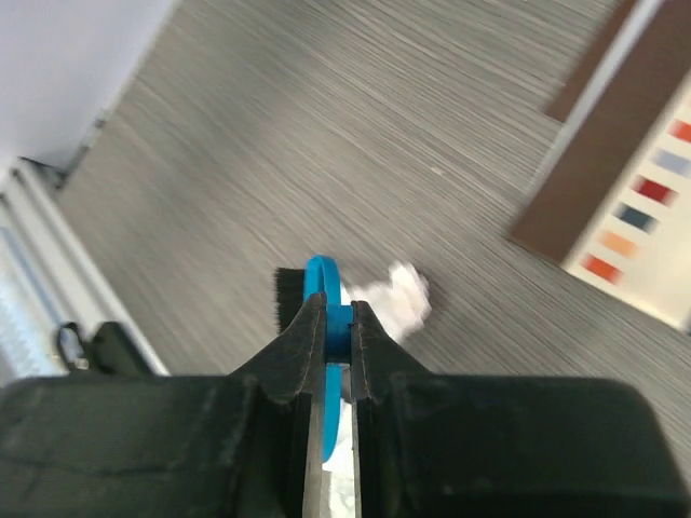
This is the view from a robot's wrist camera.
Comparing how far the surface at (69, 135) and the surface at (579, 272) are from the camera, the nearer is the surface at (579, 272).
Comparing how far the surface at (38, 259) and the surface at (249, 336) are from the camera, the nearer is the surface at (249, 336).
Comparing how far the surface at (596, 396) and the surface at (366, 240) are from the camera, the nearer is the surface at (596, 396).
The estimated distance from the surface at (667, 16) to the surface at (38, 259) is 471 millimetres.
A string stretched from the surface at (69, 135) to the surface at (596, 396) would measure 482 millimetres.
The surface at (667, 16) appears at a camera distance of 191 millimetres.
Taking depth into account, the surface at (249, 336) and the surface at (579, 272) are 190 millimetres apart.
